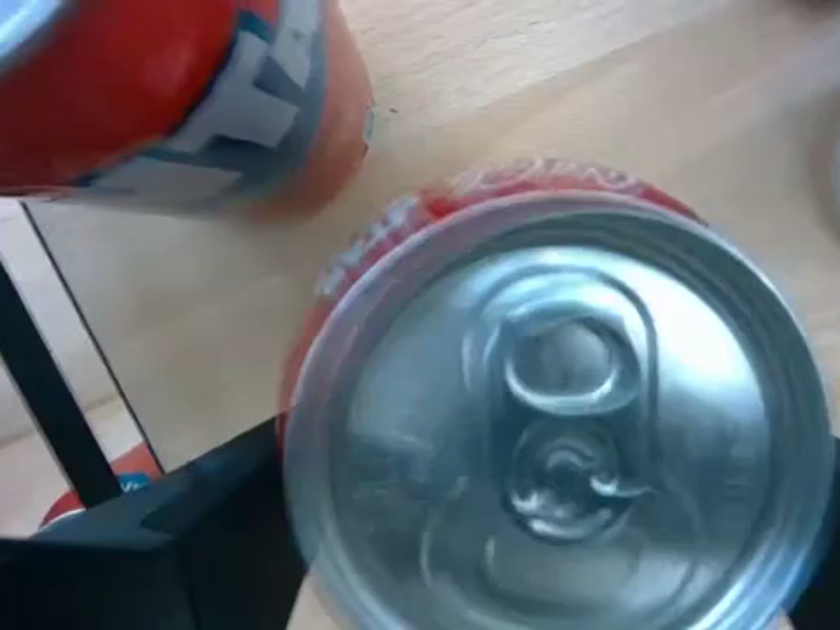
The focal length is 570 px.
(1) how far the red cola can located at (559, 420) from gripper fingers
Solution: My estimate: 41mm.
